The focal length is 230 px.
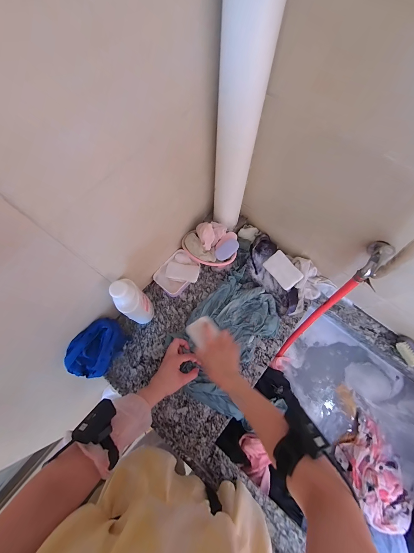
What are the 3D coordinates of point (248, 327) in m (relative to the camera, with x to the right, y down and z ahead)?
(0.116, 0.142, 0.640)

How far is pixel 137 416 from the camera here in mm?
460

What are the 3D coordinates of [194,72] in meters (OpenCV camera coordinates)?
(-0.019, -0.301, 0.343)

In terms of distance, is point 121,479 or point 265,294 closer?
point 121,479

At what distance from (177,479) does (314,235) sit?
2.115 ft

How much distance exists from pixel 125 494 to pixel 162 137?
24.07 inches

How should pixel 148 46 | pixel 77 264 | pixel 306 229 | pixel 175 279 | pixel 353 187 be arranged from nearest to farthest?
pixel 148 46, pixel 77 264, pixel 353 187, pixel 306 229, pixel 175 279

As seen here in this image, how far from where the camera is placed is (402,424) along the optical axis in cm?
68.7

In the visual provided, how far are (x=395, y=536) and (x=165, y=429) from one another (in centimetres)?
61.8

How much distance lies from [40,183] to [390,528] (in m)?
0.985

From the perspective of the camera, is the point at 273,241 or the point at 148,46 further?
the point at 273,241

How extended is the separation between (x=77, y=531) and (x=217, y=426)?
35.2 centimetres

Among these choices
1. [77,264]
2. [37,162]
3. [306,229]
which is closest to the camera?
[37,162]

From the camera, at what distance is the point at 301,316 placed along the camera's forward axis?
665 millimetres

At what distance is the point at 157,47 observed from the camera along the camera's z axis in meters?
0.293

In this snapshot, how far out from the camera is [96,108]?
10.77 inches

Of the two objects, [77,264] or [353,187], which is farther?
[353,187]

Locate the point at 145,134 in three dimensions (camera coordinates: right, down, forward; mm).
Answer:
(-93, -214, 350)

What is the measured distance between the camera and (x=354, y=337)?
0.754 metres

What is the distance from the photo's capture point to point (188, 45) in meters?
0.315

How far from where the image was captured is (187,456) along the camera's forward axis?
548 millimetres

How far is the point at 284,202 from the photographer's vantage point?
0.602 m

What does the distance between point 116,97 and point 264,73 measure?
0.688 ft
